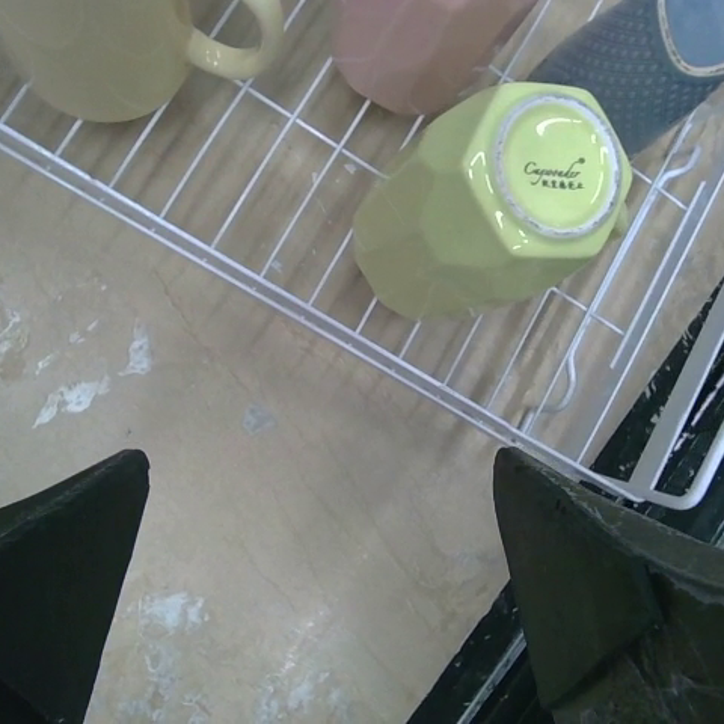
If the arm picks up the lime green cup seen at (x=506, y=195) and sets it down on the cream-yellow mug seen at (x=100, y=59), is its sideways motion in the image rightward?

no

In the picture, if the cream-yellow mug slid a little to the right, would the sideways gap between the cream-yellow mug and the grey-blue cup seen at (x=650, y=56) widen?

no

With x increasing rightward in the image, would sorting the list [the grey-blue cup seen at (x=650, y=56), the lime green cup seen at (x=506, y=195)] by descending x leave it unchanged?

yes

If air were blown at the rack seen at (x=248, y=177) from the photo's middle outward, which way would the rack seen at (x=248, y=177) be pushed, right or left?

left

